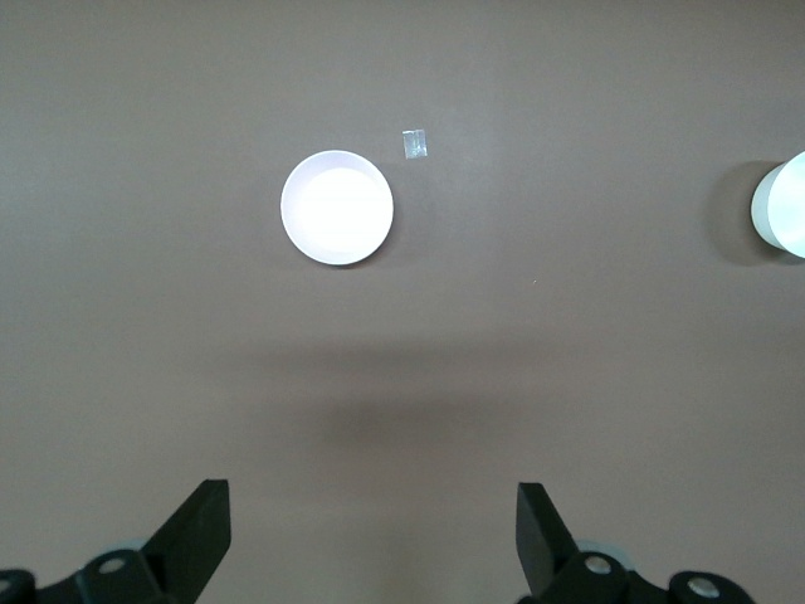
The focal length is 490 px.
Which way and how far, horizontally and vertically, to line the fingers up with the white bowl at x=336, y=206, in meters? left 0.070, then up 0.141
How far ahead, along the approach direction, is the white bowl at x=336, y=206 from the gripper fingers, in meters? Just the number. 0.401
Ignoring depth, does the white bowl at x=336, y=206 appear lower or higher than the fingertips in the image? higher
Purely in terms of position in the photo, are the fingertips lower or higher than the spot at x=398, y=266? lower
